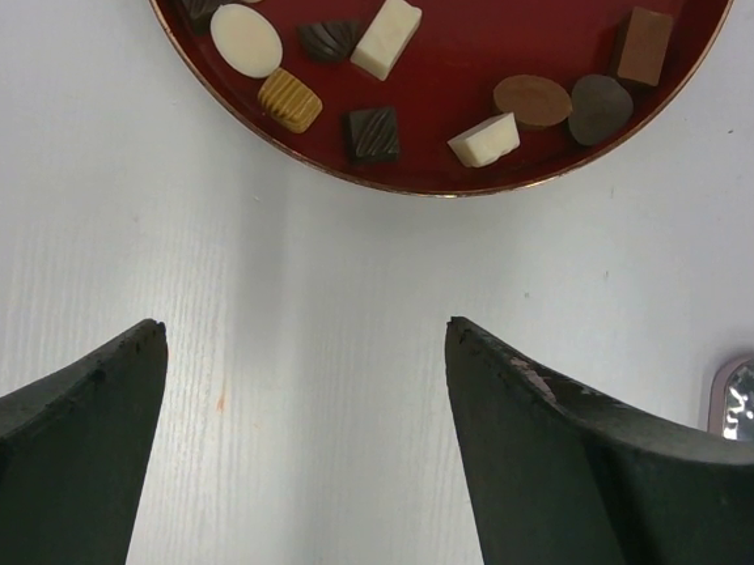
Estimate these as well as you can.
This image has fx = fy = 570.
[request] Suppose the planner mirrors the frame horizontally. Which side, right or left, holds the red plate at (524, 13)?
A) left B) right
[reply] A
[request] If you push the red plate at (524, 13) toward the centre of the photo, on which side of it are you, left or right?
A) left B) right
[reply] B
